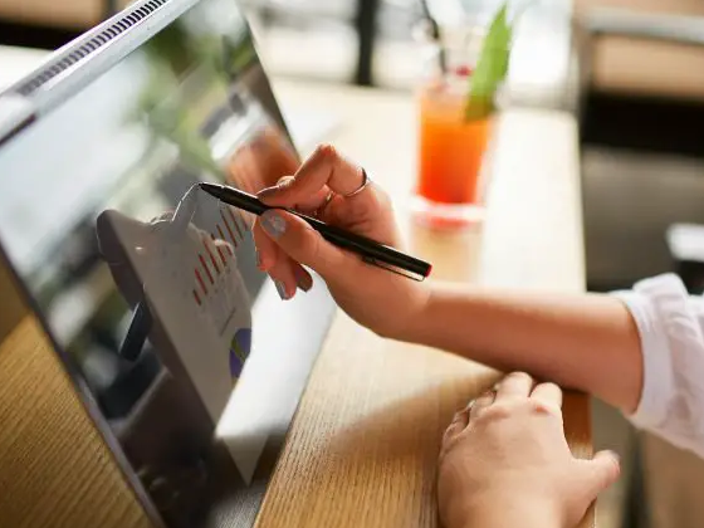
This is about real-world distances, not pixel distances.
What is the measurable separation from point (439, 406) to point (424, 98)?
426 mm

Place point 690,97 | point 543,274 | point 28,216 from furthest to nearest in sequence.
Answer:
point 690,97, point 543,274, point 28,216

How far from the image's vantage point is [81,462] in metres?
0.69

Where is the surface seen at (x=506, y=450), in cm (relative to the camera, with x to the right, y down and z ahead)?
(10, 12, 66)

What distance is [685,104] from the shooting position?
2.34 meters

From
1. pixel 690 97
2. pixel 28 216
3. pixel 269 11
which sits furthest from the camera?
pixel 269 11

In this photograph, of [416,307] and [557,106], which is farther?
[557,106]

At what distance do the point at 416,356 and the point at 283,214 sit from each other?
17 centimetres

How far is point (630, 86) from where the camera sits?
236 centimetres

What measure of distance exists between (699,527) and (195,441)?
0.67m

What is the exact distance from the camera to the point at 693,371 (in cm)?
82

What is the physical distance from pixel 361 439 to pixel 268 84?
352 millimetres

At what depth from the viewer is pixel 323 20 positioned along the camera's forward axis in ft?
13.4

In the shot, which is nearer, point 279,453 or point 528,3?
point 279,453

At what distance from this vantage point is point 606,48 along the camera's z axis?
2.37m

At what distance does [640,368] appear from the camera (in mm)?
818

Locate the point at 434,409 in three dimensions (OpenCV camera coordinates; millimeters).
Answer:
(62, 109, 768)

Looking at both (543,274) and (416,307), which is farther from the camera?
(543,274)

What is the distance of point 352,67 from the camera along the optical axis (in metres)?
3.77

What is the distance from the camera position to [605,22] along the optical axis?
235cm

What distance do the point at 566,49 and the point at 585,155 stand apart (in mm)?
1438

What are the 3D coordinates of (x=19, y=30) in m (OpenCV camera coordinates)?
(-0.76, -0.54, 2.46)

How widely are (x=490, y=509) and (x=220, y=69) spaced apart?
1.35 feet
